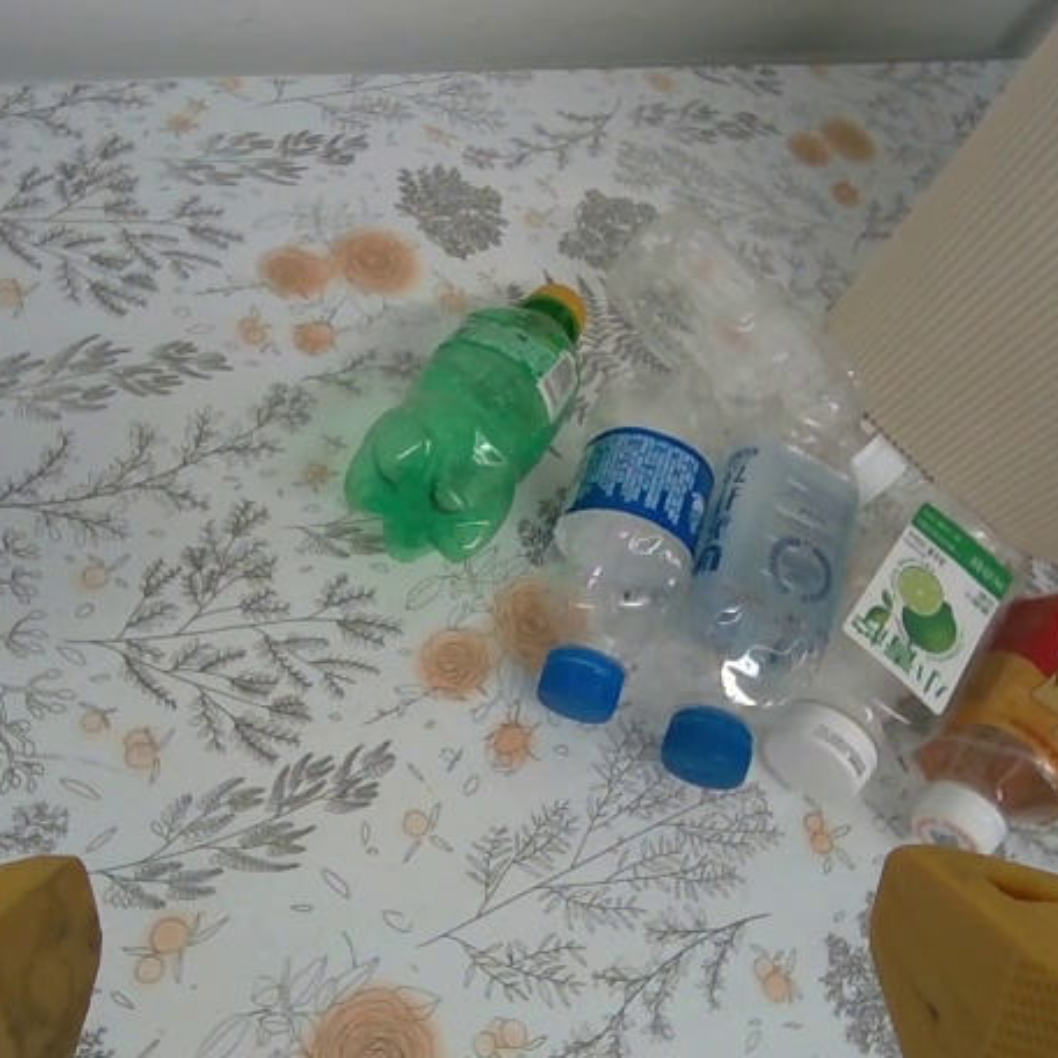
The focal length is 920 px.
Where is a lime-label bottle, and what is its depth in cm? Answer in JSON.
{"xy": [906, 627], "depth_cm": 37.8}
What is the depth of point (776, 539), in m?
0.364
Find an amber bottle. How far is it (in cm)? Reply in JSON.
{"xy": [1045, 708], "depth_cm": 36.0}
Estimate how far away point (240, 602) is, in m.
0.349
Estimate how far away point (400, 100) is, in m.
0.495
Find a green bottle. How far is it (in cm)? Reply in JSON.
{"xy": [472, 430], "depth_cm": 33.0}
